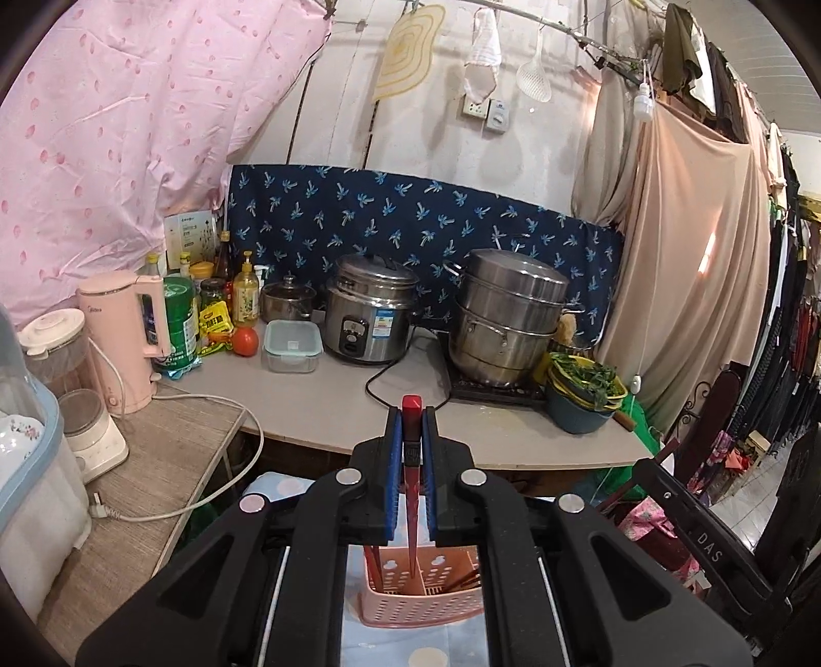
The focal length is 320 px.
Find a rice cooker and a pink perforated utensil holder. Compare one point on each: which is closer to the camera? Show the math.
Rice cooker: pixel (372, 293), depth ≈ 78.4 cm
Pink perforated utensil holder: pixel (409, 603), depth ≈ 24.0 cm
Comparison: 24.0 < 78.4
Closer to the camera: pink perforated utensil holder
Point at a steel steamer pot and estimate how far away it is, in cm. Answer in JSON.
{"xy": [511, 297], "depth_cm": 70.0}
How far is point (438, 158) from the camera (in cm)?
100.0
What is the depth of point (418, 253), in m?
1.020
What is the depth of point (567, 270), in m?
1.036
